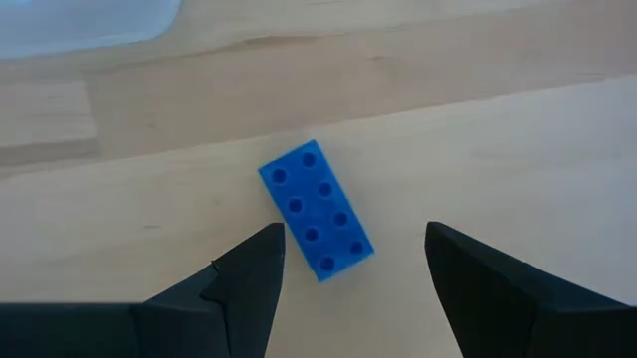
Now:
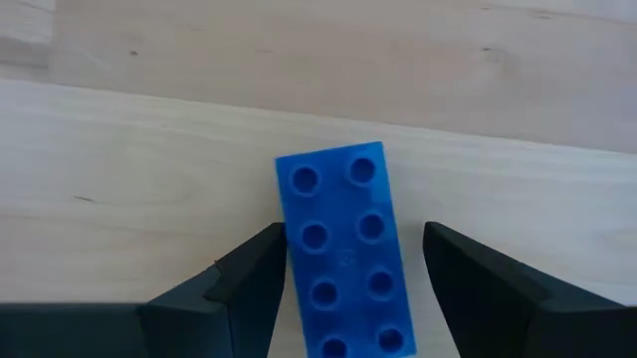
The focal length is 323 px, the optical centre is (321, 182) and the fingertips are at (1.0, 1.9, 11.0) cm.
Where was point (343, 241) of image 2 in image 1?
[311, 203]
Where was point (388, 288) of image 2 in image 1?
[346, 220]
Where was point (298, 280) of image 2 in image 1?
[294, 231]
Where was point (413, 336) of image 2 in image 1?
[369, 241]
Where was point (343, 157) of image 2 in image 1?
[296, 155]
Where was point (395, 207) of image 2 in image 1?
[335, 174]
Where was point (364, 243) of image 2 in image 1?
[324, 199]
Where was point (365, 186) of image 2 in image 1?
[314, 168]
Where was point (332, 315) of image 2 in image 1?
[319, 245]
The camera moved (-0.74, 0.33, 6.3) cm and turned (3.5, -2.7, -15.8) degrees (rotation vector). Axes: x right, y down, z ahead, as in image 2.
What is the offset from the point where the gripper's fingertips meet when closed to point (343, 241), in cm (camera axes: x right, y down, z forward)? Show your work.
Match in image 1: (311, 203)
Lens distortion: small
Corrected for the turn = (311, 203) rotated by (-3.5, 2.7, 15.8) degrees = (318, 221)
Parallax in x = 318 - 343 = -25 px
Pixels from centre = 318 - 321 = -3 px
Depth = (focal length * move right - pixels from centre * move ahead) / parallax = (323 * (-0.74) - (-3) * 6.3) / (-25) = (-239.02 - (-18.9)) / (-25) = -220.12 / (-25) = 8.8 cm
Right of the camera = (x - centre x) * depth / focal length = (343 - 321) * 8.8 / 323 = 0.6 cm
Down from the camera = (y - centre y) * depth / focal length = (241 - 182) * 8.8 / 323 = 1.6 cm
From the fingertips = (right, down, depth) - fingertips = (0.6, 1.6, 8.8) - (1.0, 1.9, 11.0) = (-0.4, -0.3, -2.2) cm
Between the fingers? maybe
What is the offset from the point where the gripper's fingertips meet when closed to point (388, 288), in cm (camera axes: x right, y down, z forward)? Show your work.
Match in image 1: (346, 220)
Lens distortion: small
Corrected for the turn = (346, 220) rotated by (-3.5, 2.7, 15.8) degrees = (347, 248)
Parallax in x = 347 - 388 = -41 px
Pixels from centre = 347 - 321 = 26 px
Depth = (focal length * move right - pixels from centre * move ahead) / parallax = (323 * (-0.74) - 26 * 6.3) / (-41) = (-239.02 - 163.8) / (-41) = -402.82 / (-41) = 9.8 cm
Right of the camera = (x - centre x) * depth / focal length = (388 - 321) * 9.8 / 323 = 2.0 cm
Down from the camera = (y - centre y) * depth / focal length = (288 - 182) * 9.8 / 323 = 3.2 cm
From the fingertips = (right, down, depth) - fingertips = (2.0, 3.2, 9.8) - (1.0, 1.9, 11.0) = (1.0, 1.3, -1.2) cm
Between the fingers? yes
